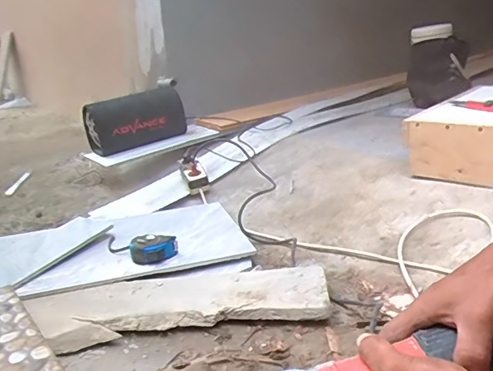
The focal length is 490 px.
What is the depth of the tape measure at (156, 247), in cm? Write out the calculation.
Edges: (130, 253), (177, 243)
Physical size ~ 9.3 cm
Size in the image = sqrt((177 - 130)**2 + (253 - 243)**2) = 48 px
Distance = focal length * physical size / size in the image = 490 * 9.3 / 48 = 94.9 cm
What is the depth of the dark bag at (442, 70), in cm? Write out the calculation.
Edges: (437, 22), (437, 103)
Physical size ~ 27.9 cm
Size in the image = 103 - 22 = 81 px
Distance = focal length * physical size / size in the image = 490 * 27.9 / 81 = 168.8 cm
